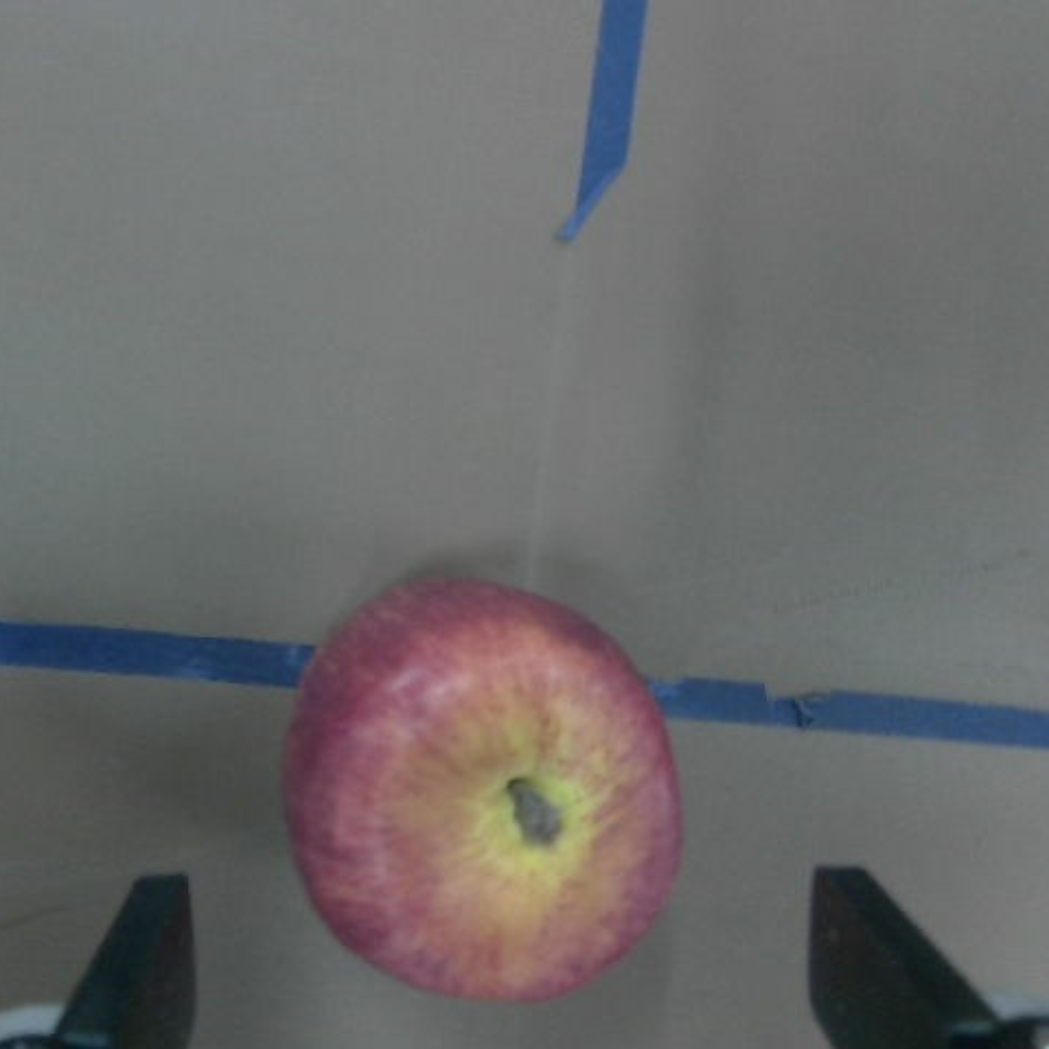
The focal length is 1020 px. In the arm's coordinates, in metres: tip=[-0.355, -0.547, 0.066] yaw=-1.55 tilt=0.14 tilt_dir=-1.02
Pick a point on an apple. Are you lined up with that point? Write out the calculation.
Apple: at (485, 811)
Spot straight below the gripper: (489, 883)
Offset right in the picture ≈ 0.000 m
Offset up in the picture ≈ 0.012 m
Picture right, in the arm's axes = (cos(yaw), sin(yaw)) = (cos(-1.55), sin(-1.55)) = (0.021, -1.000)
Picture up, in the arm's axes = (-sin(yaw), cos(yaw)) = (1.000, 0.021)
Move = offset right × picture right + offset up × picture up = 0.000 × (0.021, -1.000) + 0.012 × (1.000, 0.021) = (0.012, 0.000) m
New position = tip + move = (-0.355, -0.547) + (0.012, 0.000) = (-0.343, -0.547) m
Length of the move = √(0.012² + 0.000²) = 0.012 m
Lined up (within 0.02 m)? 0.012 < 0.02, so yes
